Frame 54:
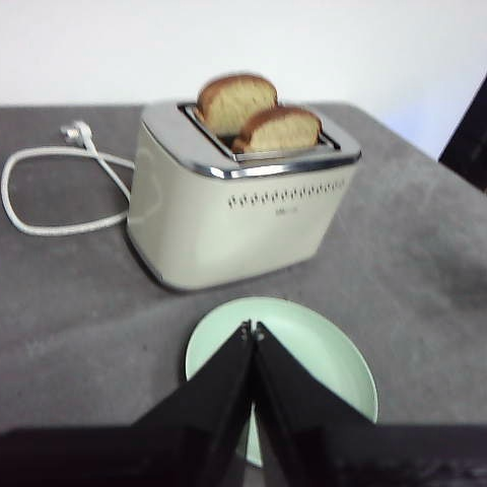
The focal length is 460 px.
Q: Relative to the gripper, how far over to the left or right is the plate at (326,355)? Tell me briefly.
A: Roughly 82 millimetres right for the plate at (326,355).
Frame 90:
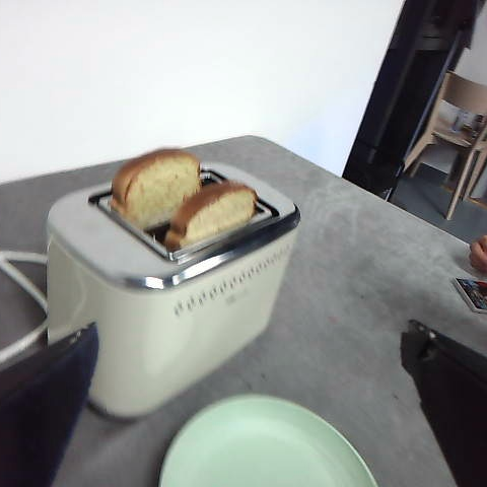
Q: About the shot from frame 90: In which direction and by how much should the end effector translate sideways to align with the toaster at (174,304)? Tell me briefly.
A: Roughly 65 millimetres left for the toaster at (174,304).
